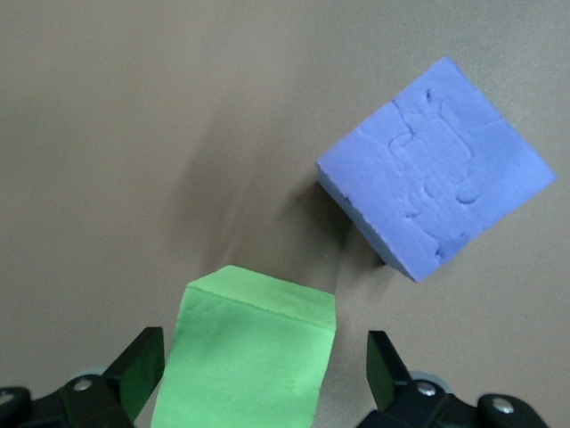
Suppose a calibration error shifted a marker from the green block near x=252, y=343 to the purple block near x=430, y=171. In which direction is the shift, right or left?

Right.

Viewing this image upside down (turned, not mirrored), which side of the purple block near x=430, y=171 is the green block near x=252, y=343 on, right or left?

Right.

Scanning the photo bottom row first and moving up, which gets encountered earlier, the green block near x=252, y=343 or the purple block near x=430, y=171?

The green block.

